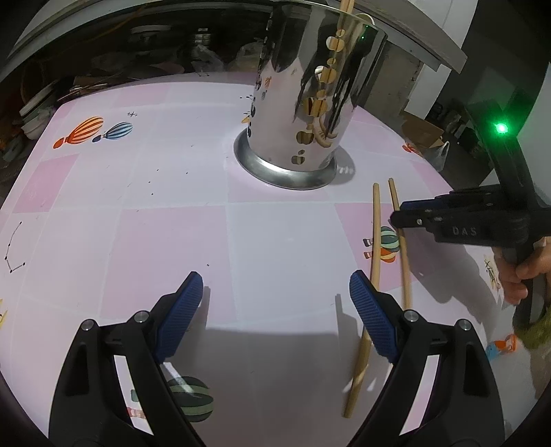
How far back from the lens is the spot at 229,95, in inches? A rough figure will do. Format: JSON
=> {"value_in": 12}
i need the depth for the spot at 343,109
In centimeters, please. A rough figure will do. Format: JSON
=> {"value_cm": 15}
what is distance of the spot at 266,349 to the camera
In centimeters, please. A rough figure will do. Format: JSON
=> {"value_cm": 12}
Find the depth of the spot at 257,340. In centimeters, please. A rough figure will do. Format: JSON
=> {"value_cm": 12}
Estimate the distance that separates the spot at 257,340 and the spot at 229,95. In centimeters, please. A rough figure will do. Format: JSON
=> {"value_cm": 34}
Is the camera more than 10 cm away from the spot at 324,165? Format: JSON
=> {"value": true}
